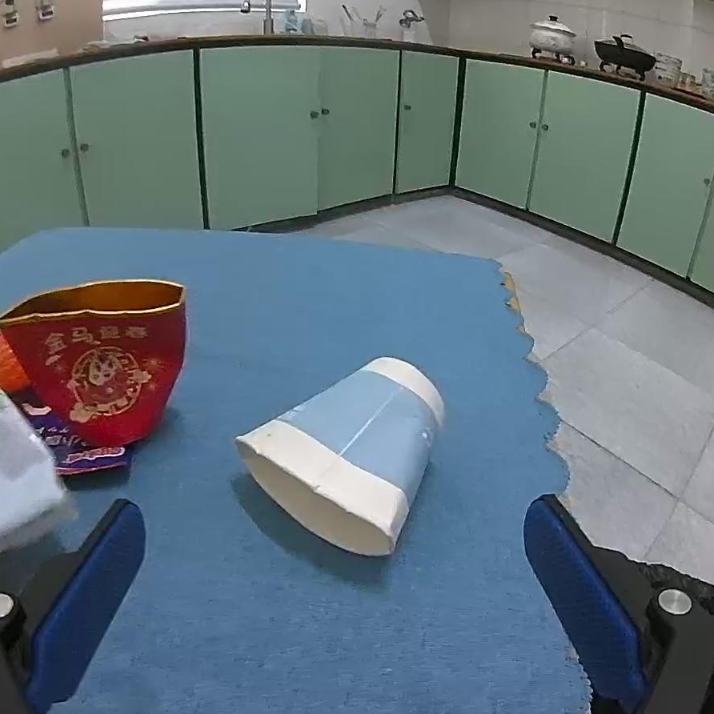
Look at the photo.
Operator: Measure the straight-line distance from the red pouch at (103, 370) to the small purple wrapper at (87, 454).
Robot: 1.8 inches.
Operator: How much is the width of the cup at (343, 458)?
Robot: 3.1 inches.
Operator: Could you estimate how far the cup at (343, 458) is from the camera?
Robot: 7.5 inches.
